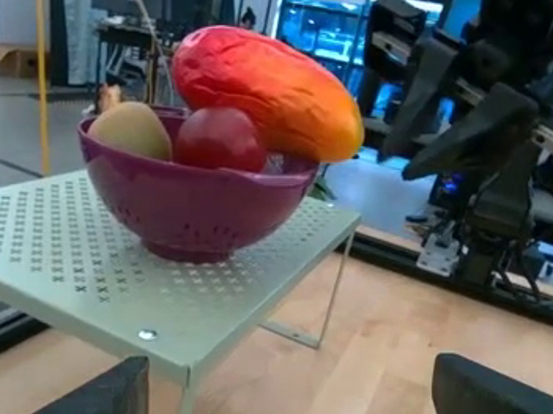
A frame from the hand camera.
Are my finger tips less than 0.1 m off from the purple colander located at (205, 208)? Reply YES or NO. NO
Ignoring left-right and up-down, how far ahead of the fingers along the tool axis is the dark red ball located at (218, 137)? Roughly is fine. Estimated 0.17 m.
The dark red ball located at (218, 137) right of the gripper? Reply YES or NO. NO
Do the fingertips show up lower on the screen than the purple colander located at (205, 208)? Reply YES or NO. YES.
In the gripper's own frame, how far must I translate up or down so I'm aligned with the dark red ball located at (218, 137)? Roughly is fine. It's 0.04 m up in the gripper's frame.
